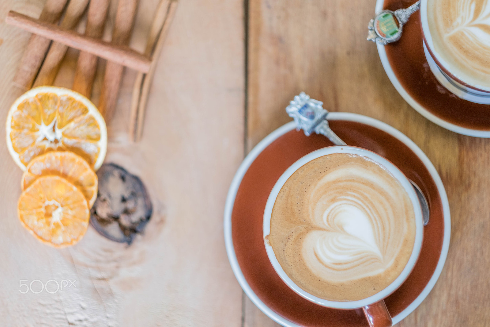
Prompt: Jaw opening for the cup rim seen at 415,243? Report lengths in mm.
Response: ~95 mm

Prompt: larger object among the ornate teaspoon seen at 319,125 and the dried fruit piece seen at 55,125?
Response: the ornate teaspoon

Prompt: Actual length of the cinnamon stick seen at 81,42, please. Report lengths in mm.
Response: ~105 mm

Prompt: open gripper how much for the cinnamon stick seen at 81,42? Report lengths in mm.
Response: ~10 mm

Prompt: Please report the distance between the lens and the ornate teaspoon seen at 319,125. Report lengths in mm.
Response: ~299 mm

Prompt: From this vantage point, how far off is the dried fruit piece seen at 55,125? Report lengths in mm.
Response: ~336 mm

